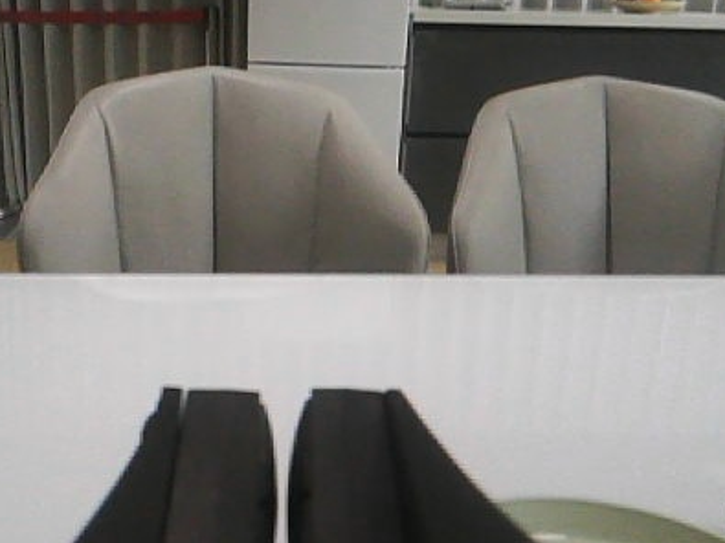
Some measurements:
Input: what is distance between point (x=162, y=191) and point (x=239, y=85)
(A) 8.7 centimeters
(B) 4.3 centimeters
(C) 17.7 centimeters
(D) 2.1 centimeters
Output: C
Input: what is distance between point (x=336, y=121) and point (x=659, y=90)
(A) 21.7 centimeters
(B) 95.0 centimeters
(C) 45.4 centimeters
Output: C
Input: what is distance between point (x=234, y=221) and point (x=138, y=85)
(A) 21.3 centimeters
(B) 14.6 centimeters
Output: A
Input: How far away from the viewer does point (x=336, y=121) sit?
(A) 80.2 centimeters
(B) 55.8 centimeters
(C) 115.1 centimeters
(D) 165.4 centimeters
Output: C
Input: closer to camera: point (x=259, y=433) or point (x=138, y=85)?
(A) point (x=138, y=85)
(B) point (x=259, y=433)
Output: B
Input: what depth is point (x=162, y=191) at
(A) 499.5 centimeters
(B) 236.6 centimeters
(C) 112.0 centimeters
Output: C
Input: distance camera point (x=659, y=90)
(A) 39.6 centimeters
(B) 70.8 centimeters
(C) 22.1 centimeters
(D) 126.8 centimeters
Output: D
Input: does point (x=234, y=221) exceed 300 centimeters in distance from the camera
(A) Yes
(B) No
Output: B
